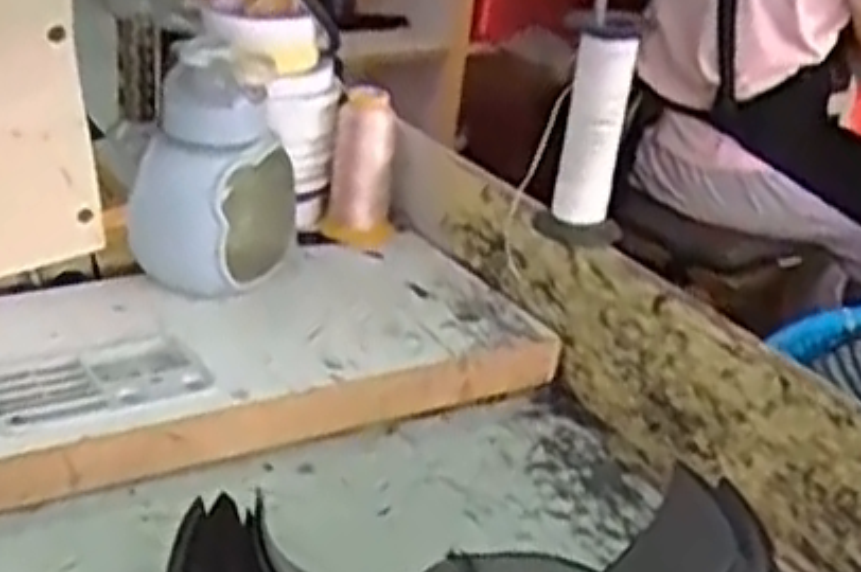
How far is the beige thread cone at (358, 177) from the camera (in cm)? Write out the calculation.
Opposite edges: (379, 87), (352, 246)
Real size ≈ 12.7 cm
Apparent size = sqrt((379 - 352)^2 + (246 - 87)^2) = 161 px
Focal length ≈ 1240 px
Depth = focal length * real size / apparent size = 1240 * 12.7 / 161 = 97.8 cm
